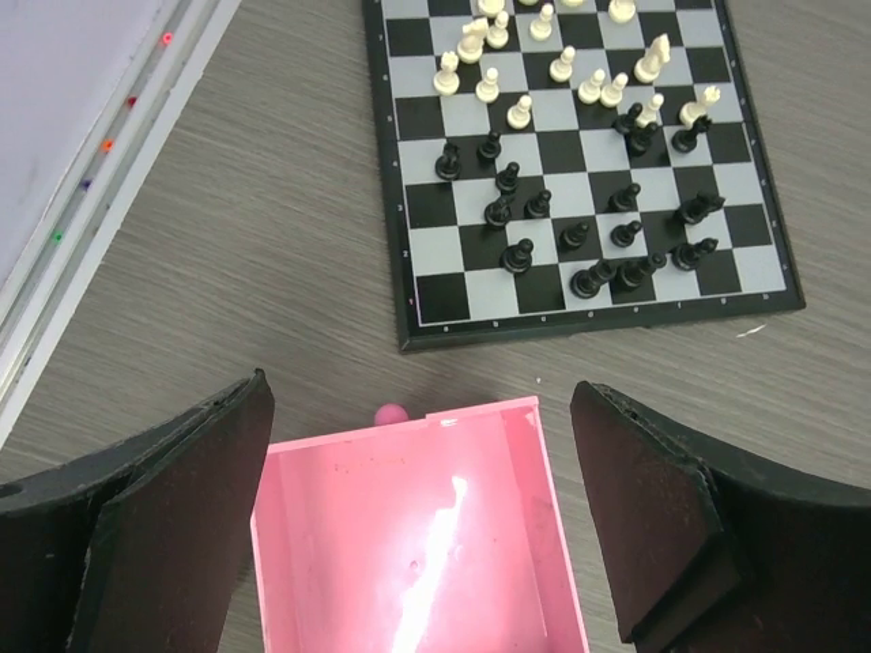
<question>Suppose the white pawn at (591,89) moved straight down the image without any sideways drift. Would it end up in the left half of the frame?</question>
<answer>no</answer>
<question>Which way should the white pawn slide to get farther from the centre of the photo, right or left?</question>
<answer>right</answer>
